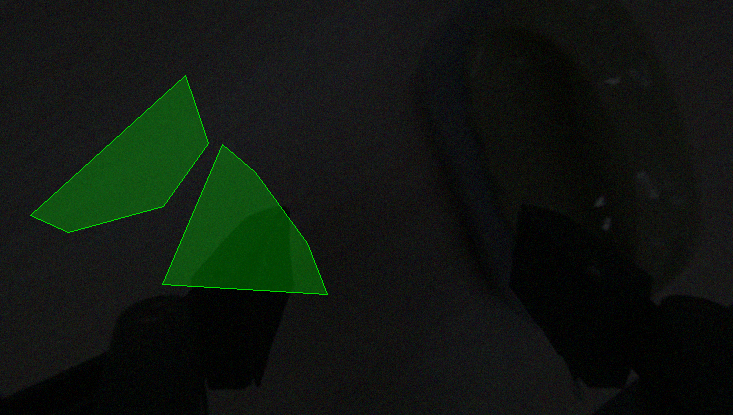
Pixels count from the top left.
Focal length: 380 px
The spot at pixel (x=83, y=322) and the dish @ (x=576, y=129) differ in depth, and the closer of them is the dish @ (x=576, y=129).
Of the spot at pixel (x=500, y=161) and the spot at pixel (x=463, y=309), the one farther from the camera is the spot at pixel (x=463, y=309).
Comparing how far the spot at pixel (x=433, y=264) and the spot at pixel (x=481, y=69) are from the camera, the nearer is the spot at pixel (x=481, y=69).
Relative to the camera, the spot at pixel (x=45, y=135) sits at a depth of 13.5 cm.
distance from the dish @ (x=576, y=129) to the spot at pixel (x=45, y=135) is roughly 17.9 cm
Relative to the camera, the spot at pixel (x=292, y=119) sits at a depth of 14.7 cm.
